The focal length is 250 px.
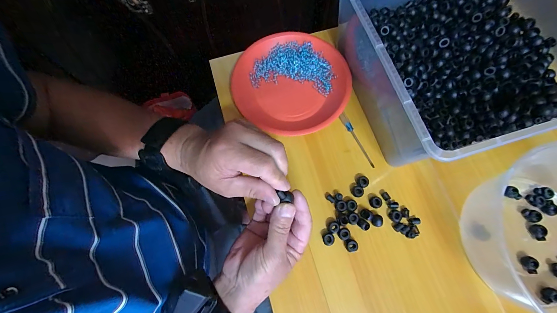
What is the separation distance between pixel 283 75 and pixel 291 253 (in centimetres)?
30.0

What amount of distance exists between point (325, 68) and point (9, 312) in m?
0.45

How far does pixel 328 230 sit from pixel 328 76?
0.850 feet

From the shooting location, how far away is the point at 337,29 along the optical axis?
474mm

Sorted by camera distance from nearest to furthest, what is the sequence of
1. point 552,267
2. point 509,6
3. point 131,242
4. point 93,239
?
point 93,239 → point 131,242 → point 552,267 → point 509,6

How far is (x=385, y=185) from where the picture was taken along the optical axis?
1.284 ft

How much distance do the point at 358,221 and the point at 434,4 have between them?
38.3 centimetres

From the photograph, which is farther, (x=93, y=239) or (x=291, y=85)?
(x=291, y=85)

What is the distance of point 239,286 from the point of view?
0.885 ft

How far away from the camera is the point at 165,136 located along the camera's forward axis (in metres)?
0.29

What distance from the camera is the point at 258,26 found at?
63.3 centimetres

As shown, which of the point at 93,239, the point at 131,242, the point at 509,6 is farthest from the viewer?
the point at 509,6

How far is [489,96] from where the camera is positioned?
1.235 feet

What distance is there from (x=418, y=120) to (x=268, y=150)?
0.16 meters

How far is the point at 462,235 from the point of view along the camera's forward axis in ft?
1.20

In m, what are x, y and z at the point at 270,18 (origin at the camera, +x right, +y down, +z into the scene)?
(-0.020, -0.341, 0.609)

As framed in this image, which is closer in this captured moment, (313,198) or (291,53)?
(313,198)

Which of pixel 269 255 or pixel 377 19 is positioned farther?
pixel 377 19

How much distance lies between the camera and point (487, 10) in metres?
0.39

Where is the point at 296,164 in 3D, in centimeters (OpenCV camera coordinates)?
(2.9, 1.3, 39.5)

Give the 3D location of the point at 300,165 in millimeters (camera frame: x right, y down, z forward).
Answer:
(35, 14, 395)

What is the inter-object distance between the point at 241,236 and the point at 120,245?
0.425ft

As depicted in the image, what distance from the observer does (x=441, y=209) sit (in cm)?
38.5
